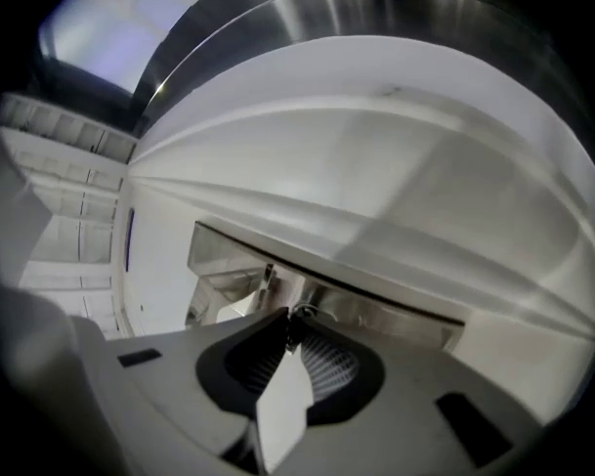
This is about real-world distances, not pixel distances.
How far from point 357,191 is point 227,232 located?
5.89 inches

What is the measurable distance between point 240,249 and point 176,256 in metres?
0.18

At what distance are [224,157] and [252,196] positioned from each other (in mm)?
53

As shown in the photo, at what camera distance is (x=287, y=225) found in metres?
0.10

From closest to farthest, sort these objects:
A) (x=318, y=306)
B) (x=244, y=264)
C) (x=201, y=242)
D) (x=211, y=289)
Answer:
(x=211, y=289) → (x=318, y=306) → (x=244, y=264) → (x=201, y=242)

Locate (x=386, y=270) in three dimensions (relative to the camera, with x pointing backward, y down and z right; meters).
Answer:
(-0.079, 0.019, 0.053)

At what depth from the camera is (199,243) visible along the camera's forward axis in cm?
18.3

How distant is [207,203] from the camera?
0.14 m

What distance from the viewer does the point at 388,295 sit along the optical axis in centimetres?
9.3

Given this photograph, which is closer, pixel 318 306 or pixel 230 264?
pixel 318 306

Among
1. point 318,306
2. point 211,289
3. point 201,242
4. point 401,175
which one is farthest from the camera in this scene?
point 201,242

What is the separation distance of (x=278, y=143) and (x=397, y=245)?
0.10 meters

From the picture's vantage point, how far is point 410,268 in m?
0.07

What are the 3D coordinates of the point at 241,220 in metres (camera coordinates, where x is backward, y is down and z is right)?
(-0.120, -0.015, -0.047)

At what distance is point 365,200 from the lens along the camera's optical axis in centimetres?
7.7

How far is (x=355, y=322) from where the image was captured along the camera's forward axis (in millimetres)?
109

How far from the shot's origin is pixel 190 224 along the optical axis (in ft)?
0.66

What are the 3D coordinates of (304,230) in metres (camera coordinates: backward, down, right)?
(-0.098, -0.005, 0.005)

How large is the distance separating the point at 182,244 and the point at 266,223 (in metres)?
0.20

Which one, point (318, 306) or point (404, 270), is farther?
point (318, 306)

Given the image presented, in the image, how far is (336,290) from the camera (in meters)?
0.11

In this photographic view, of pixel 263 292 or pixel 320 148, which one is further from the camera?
pixel 263 292

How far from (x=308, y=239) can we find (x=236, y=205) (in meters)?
0.07
